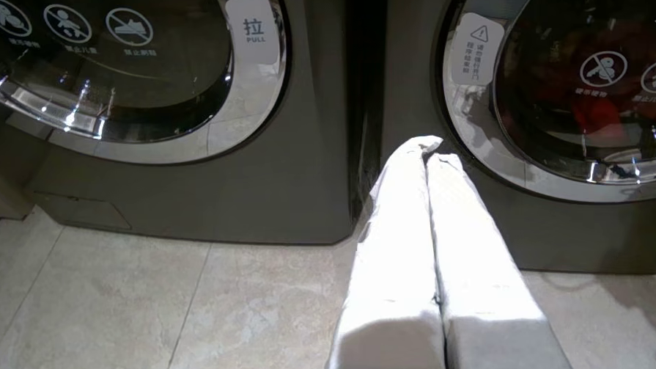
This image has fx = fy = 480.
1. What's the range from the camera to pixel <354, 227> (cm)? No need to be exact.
106
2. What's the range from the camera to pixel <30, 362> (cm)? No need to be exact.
100
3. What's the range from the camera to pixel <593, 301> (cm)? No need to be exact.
98
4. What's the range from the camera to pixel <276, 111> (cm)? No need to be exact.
73
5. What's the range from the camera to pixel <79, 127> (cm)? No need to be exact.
80
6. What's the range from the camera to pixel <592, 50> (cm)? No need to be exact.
55
